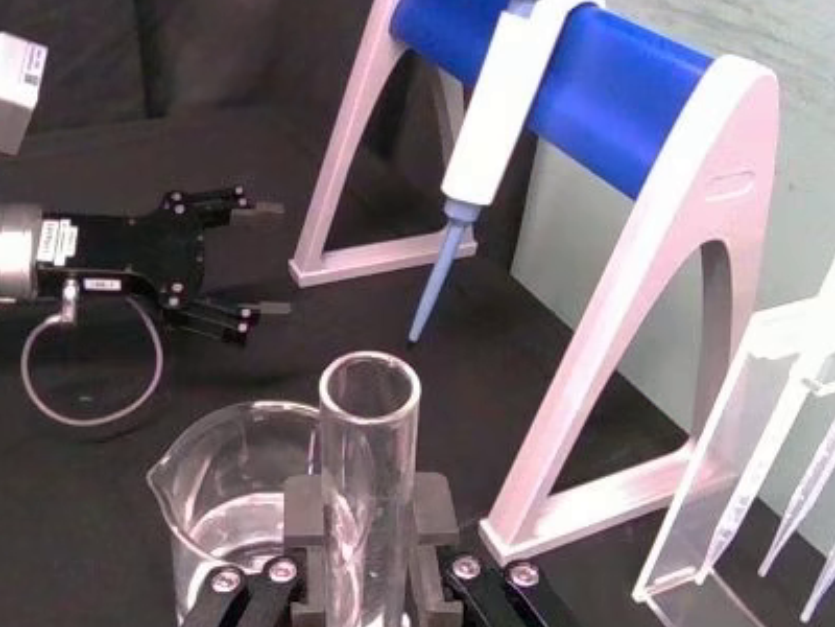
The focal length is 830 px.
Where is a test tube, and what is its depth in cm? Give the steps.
Position in the image: (368, 387)
Opposite edges: (324, 509), (410, 509)
Size in pixels = 410 - 324 = 86 px
Actual size ≈ 1.5 cm
Depth = focal length * actual size / size in pixels = 830 * 1.5 / 86 = 14.5 cm
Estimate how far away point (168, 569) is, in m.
0.44
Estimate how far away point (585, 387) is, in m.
0.40
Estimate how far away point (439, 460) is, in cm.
52.1
